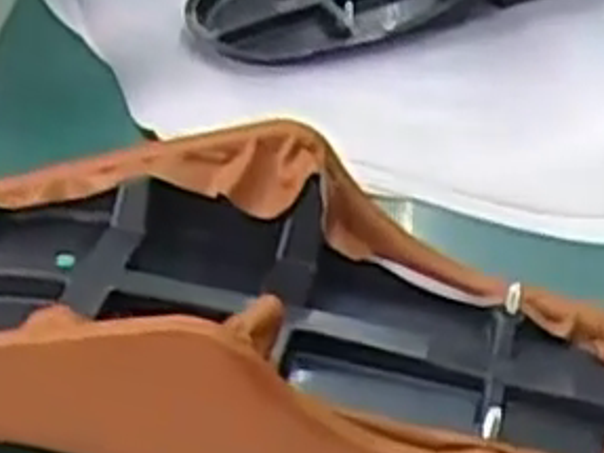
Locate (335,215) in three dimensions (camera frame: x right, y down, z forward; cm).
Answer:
(1.8, -0.6, 68.9)

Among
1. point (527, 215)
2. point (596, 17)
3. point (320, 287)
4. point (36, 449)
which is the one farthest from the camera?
point (596, 17)

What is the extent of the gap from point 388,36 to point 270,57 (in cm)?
10.4

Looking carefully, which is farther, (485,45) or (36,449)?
(485,45)

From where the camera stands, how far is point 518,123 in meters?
0.889

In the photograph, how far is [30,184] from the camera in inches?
29.29

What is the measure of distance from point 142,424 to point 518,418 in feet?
0.600

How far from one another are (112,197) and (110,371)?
16.1 cm

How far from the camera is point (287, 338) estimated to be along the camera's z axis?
0.649 m

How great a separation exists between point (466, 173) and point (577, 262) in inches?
3.69

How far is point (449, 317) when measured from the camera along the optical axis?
0.689m

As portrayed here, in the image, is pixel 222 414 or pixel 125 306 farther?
pixel 125 306

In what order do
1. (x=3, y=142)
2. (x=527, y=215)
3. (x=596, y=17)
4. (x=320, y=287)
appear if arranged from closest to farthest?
(x=320, y=287)
(x=527, y=215)
(x=3, y=142)
(x=596, y=17)

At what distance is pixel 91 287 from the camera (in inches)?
26.18

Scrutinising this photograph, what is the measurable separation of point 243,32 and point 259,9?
0.141ft

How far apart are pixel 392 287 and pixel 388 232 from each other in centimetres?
3.0

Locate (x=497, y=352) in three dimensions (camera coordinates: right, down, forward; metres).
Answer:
(0.100, 0.064, 0.654)

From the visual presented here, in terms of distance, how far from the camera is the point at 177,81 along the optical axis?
3.211 feet

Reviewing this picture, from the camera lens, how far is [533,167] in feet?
2.805

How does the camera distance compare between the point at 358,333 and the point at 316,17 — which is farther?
the point at 316,17

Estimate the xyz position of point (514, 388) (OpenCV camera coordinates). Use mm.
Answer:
(104, 79, 628)

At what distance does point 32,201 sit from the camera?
74.0 cm

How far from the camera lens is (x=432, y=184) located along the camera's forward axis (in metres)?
0.843
